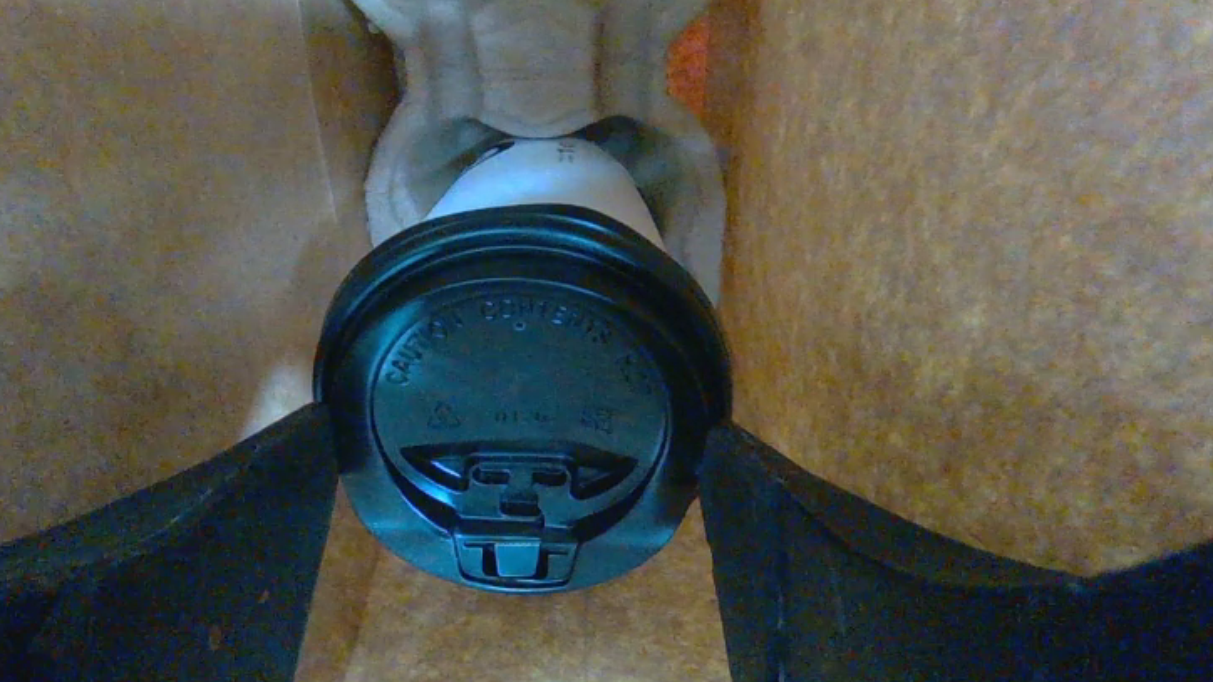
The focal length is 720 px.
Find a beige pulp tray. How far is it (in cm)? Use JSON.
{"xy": [496, 15], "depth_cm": 23.2}
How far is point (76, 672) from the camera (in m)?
0.07
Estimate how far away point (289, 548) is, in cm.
11.9
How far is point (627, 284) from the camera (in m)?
0.13
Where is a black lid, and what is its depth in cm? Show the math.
Position in the image: (525, 367)
Opposite edges: (319, 398), (727, 398)
Size in the image = 727 - 319 = 408 px
Actual size ~ 8.0 cm
Depth = focal length * actual size / size in the image = 720 * 8.0 / 408 = 14.1 cm
